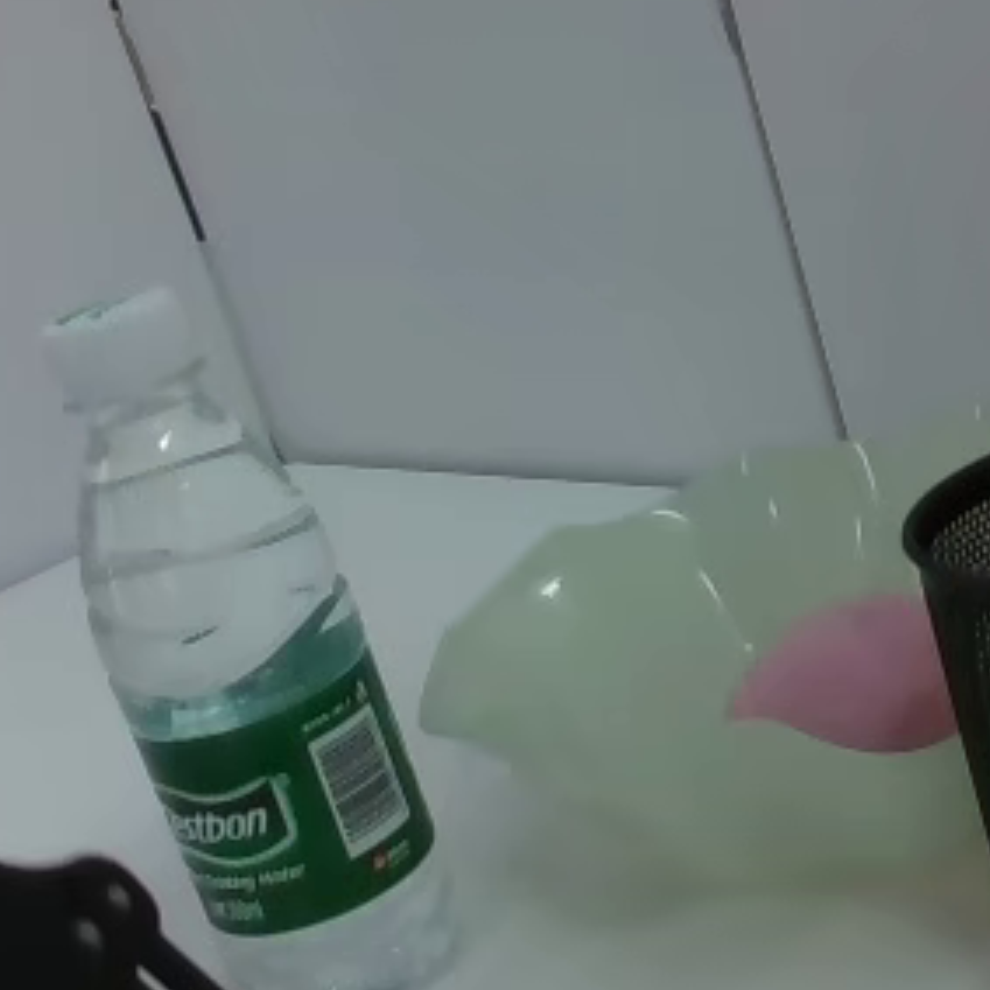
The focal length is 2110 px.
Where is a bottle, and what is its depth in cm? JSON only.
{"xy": [222, 610], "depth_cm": 48.3}
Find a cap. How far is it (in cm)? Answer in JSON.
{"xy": [113, 348], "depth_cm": 47.2}
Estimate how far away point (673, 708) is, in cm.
60.3
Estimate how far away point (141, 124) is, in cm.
102.1
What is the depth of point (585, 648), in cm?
60.9
